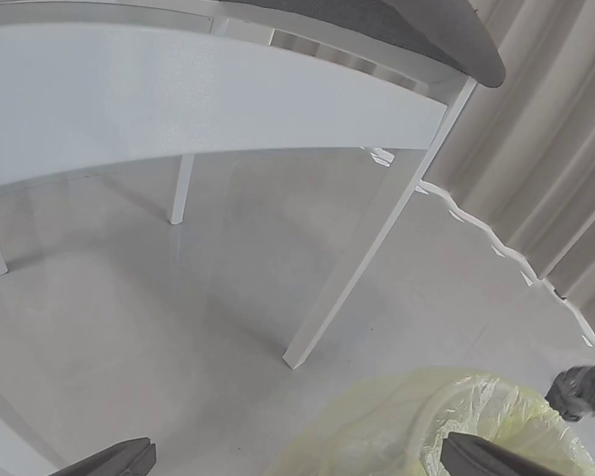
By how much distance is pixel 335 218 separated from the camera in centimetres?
86.8

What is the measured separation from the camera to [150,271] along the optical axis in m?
0.506

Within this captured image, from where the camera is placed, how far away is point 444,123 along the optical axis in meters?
0.248

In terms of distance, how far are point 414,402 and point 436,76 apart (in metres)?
0.250

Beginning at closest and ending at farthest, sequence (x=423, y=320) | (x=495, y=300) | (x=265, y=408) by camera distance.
(x=265, y=408)
(x=423, y=320)
(x=495, y=300)

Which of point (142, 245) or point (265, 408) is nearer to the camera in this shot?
point (265, 408)

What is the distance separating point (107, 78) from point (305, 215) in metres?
0.757

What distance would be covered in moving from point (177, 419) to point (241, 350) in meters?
0.141

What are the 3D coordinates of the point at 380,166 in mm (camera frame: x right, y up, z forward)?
(370, 325, 1407)

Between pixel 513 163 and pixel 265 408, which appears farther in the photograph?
pixel 513 163

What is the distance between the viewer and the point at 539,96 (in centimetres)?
97.2

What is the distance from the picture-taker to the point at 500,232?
1204 millimetres

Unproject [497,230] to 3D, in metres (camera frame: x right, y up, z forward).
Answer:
(0.840, 0.053, 1.221)

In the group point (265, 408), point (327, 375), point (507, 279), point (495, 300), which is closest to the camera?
point (265, 408)

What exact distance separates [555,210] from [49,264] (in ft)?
5.096

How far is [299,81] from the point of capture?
117mm

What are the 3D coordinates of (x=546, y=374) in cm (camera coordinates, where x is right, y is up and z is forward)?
(67.4, -33.9, 67.0)

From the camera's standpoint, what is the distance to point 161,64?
0.254ft

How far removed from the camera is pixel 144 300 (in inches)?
18.02

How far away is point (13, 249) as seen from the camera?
0.432 m

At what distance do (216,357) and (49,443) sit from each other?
248 millimetres

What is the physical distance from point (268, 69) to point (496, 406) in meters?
0.302

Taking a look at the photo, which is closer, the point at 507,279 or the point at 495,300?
the point at 495,300
